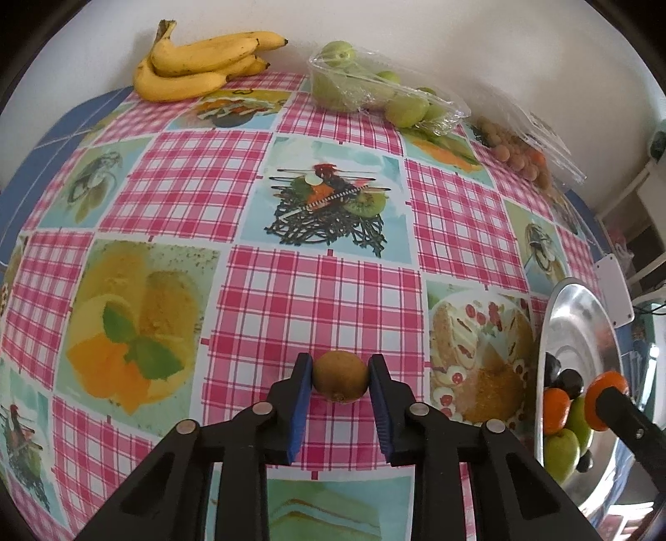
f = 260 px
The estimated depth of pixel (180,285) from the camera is 131mm.
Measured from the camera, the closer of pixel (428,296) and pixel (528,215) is pixel (428,296).
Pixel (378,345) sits 143mm from the camera.
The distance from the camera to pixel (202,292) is 133mm.
